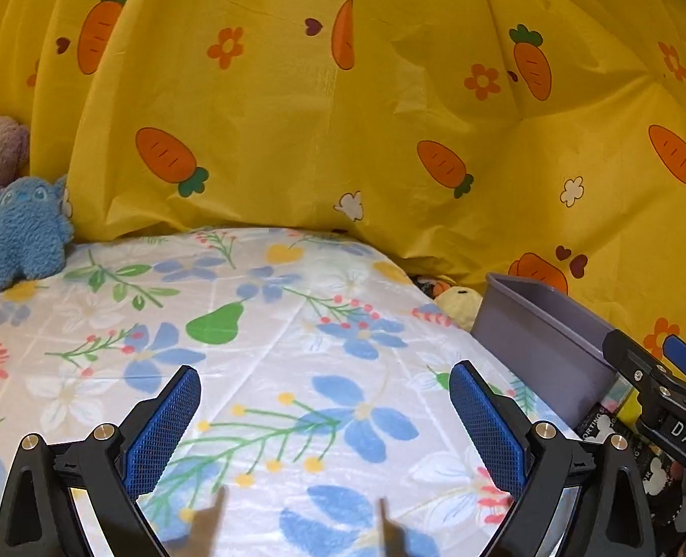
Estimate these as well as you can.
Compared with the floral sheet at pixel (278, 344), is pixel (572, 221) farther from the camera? yes
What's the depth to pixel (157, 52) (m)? 0.349
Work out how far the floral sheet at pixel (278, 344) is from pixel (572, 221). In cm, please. 59.6
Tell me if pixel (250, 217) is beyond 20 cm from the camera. yes
